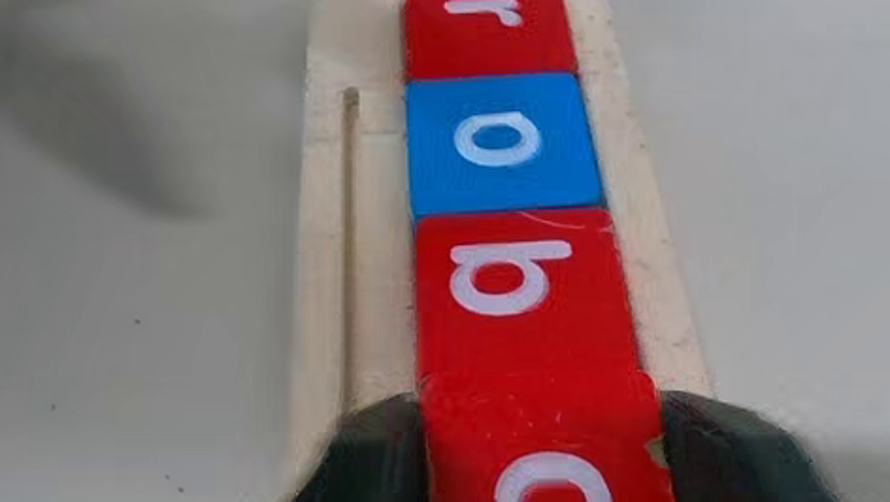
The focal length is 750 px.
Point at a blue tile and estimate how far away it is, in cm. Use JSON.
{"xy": [496, 144], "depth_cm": 12.3}
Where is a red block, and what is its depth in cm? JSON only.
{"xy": [496, 21], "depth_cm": 14.0}
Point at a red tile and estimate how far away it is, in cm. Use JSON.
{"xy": [521, 293], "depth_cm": 10.8}
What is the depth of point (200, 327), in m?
0.117
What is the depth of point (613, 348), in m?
0.104
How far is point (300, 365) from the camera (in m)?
0.111
